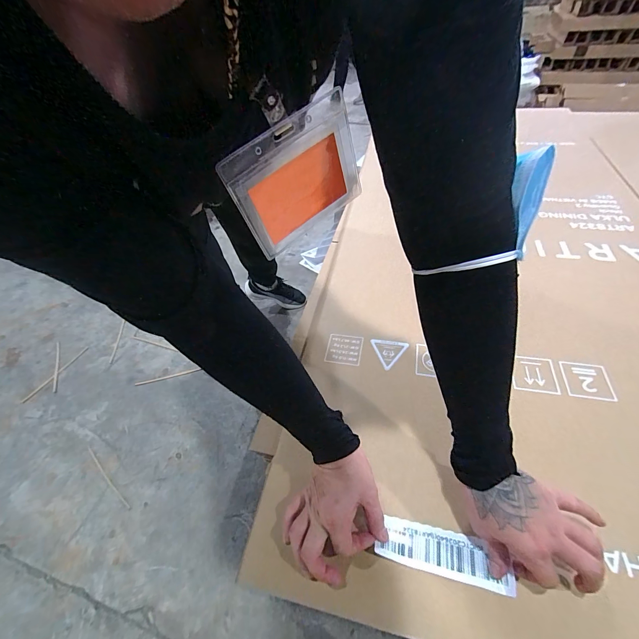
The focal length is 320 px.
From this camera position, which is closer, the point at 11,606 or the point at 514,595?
the point at 514,595

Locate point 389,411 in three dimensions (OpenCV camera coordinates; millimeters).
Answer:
(107, 141, 482)

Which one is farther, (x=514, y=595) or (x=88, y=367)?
(x=88, y=367)

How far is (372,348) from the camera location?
0.562 metres

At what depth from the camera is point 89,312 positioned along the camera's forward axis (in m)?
1.402

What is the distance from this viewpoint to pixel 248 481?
87.8cm

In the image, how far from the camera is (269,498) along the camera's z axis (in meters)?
0.423

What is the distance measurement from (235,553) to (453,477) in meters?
0.625

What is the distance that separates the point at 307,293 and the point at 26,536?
1.130 meters

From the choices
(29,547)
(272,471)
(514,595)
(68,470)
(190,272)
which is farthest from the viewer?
(68,470)

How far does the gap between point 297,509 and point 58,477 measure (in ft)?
3.057

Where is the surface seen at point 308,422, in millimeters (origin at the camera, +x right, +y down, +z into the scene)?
(-13, 121, 372)

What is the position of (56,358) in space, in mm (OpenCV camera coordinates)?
(-1045, 156, 1252)

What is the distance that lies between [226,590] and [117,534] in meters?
0.337

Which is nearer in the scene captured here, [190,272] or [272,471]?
[190,272]

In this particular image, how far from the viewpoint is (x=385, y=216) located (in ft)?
2.479

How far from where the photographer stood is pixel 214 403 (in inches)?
41.25

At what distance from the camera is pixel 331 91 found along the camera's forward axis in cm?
20.4

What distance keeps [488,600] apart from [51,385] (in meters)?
1.448

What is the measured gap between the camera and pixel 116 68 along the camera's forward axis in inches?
8.33

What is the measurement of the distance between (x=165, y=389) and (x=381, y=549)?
0.964 metres

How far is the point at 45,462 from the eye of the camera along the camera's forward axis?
3.150 feet

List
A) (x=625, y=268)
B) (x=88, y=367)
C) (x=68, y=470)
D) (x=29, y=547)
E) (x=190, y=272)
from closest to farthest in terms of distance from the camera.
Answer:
(x=190, y=272)
(x=625, y=268)
(x=29, y=547)
(x=68, y=470)
(x=88, y=367)
